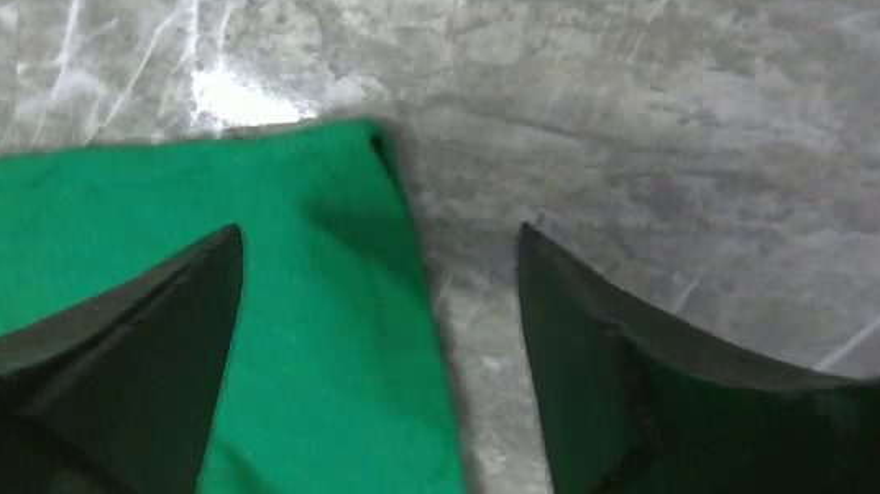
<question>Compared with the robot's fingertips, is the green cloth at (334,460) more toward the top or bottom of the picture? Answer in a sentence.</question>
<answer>The green cloth at (334,460) is closer to the bottom edge than the robot's fingertips.</answer>
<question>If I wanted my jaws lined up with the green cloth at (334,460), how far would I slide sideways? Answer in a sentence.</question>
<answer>It's 1.4 cm to the left.</answer>
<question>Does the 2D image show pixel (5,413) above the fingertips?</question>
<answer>No.</answer>
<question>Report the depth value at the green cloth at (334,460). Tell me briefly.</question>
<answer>Around 19.1 cm.</answer>
